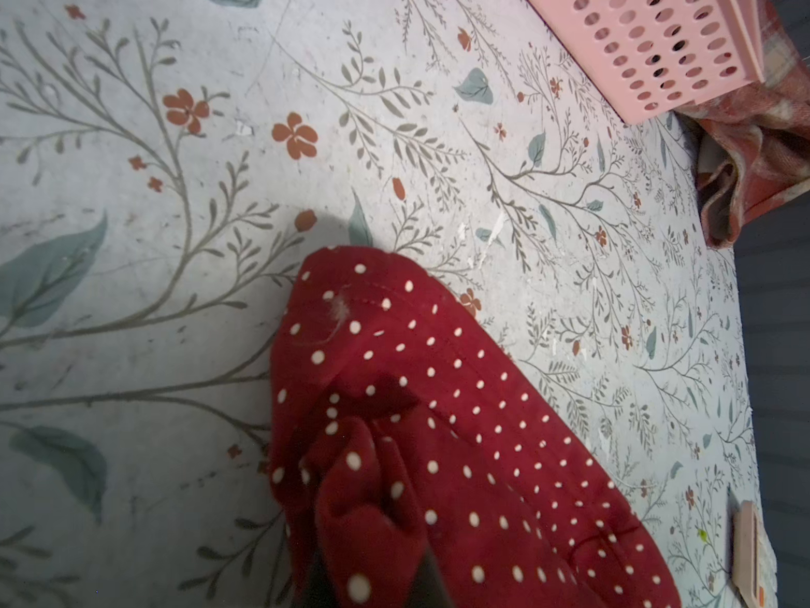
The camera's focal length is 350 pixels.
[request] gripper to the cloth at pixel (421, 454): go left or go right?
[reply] right
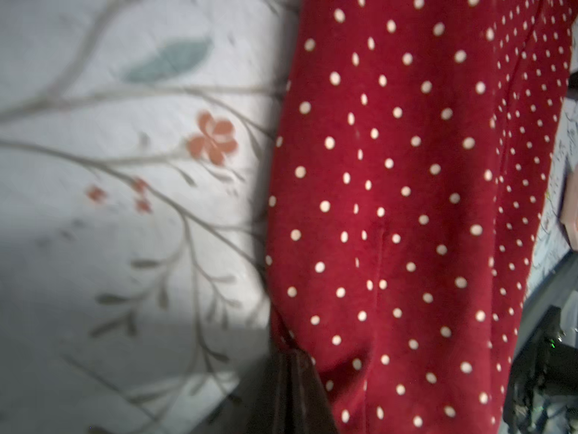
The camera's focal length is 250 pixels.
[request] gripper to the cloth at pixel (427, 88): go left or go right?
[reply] right
